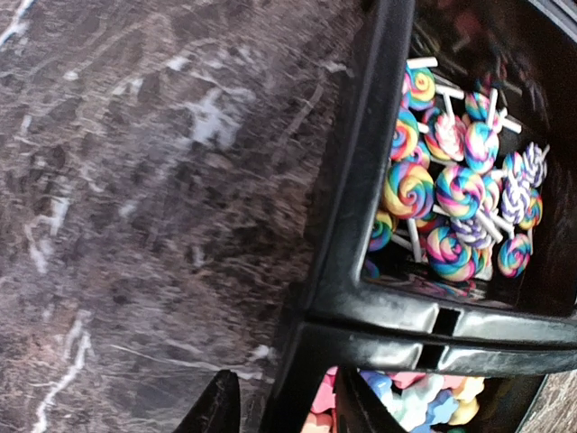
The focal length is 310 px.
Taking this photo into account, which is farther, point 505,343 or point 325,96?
point 325,96

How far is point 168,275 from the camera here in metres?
0.135

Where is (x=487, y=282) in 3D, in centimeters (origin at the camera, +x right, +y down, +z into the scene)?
(10.6, 3.3, 13.2)

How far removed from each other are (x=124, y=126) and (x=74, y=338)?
11.5 centimetres

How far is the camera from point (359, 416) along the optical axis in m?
0.062

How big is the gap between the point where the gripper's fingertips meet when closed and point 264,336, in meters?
0.050

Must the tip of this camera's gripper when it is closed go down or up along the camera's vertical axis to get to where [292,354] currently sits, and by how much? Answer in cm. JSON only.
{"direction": "up", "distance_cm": 2.1}

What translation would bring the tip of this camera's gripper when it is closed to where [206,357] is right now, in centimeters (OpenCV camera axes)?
(-3.9, 1.5, 4.7)

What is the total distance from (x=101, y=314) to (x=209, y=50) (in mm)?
140

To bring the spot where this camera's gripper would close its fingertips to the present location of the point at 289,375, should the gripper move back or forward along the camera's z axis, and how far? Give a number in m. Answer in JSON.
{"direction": "back", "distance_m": 0.022}

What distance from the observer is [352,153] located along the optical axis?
0.226ft

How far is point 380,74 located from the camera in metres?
0.069

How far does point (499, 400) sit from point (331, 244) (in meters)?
0.173

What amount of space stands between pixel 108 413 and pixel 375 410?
0.523 feet

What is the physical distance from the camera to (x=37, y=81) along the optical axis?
0.403 ft

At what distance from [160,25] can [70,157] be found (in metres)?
0.080

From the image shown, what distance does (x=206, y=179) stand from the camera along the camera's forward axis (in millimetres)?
135

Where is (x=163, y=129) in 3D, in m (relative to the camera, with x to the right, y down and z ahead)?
(-0.054, -0.040, 0.131)

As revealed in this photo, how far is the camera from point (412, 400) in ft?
0.425

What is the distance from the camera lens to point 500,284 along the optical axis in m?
0.135

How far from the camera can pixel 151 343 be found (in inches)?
5.38

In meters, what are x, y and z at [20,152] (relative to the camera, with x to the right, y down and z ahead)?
(-0.142, -0.035, 0.124)

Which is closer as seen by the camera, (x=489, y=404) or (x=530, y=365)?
(x=530, y=365)

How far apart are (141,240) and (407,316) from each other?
0.116 m

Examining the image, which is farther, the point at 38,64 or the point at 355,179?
the point at 38,64
